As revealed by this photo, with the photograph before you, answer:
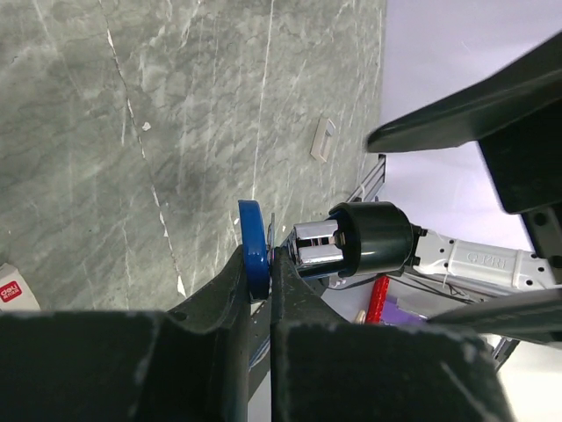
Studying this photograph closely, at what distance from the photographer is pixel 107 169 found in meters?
0.220

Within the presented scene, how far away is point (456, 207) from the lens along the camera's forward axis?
80.1cm

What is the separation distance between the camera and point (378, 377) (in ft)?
0.100

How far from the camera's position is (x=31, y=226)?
188 millimetres

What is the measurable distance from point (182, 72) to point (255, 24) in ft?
0.354

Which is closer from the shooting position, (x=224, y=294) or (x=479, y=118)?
(x=224, y=294)

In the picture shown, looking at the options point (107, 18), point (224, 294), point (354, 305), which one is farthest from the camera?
point (354, 305)

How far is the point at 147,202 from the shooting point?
0.253 metres

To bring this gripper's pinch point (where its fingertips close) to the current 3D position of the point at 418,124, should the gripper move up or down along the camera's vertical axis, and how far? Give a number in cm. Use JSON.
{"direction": "up", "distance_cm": 4.9}

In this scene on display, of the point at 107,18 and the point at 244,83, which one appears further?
the point at 244,83

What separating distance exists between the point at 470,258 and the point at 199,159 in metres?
0.402

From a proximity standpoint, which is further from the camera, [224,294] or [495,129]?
[495,129]

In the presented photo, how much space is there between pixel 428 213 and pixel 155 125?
0.755 m

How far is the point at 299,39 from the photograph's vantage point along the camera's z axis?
389 mm

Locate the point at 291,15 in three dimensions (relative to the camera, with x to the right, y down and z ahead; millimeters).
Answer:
(12, -213, 367)

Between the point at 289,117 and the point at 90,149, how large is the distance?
247 mm

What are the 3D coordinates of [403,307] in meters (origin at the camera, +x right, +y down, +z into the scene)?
(0.368, 0.280, 1.019)

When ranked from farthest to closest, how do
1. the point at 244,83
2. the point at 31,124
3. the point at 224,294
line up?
the point at 244,83, the point at 31,124, the point at 224,294

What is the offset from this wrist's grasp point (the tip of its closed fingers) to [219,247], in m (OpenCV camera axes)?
(-0.053, 0.016, 0.190)

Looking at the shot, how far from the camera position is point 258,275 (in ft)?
0.357

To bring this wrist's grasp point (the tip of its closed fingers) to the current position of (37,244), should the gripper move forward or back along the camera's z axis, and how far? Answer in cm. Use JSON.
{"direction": "forward", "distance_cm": 4.3}

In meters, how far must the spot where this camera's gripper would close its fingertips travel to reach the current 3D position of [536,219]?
0.126

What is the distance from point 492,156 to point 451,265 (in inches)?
14.67

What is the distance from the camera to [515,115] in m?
0.135

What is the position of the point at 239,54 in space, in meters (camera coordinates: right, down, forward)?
(-0.036, -0.143, 0.307)

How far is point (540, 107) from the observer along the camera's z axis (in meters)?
0.132

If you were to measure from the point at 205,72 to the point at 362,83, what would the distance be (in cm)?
40.0
